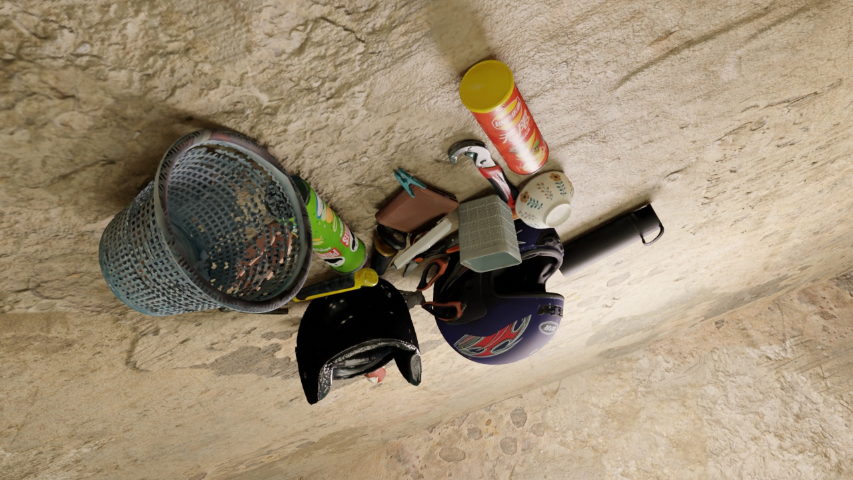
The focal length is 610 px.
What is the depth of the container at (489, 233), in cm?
108.5
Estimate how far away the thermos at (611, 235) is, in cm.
137.5
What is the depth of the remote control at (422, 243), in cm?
106.4
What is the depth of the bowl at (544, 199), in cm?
110.5
